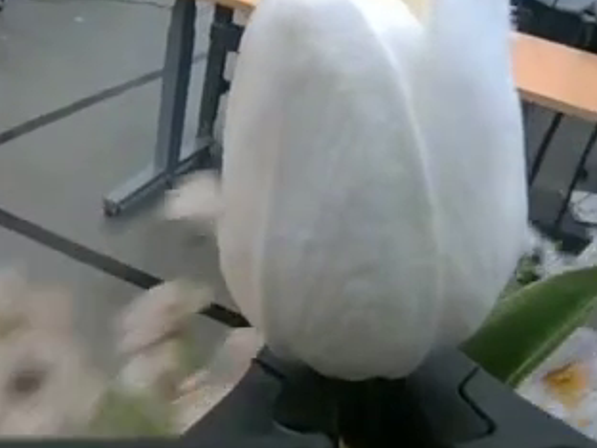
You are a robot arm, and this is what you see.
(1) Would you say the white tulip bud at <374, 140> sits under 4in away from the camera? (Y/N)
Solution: Y
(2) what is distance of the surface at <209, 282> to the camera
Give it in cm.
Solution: Approx. 195.3cm
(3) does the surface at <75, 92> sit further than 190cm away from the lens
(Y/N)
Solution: Y
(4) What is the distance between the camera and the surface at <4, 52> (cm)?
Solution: Approx. 305.9cm
